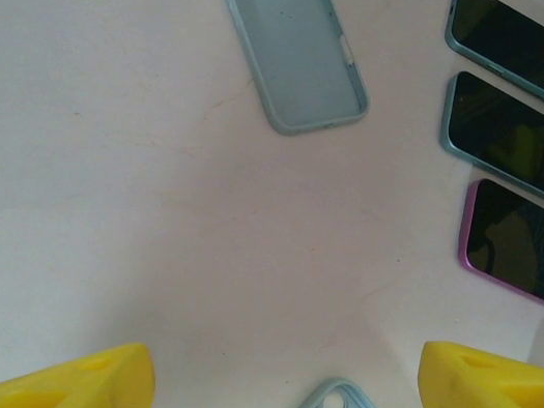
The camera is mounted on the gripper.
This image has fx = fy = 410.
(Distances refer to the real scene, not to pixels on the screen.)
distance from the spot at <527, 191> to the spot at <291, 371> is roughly 236 mm
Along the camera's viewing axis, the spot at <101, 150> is 228 mm out.
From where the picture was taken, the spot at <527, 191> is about 317 mm away.
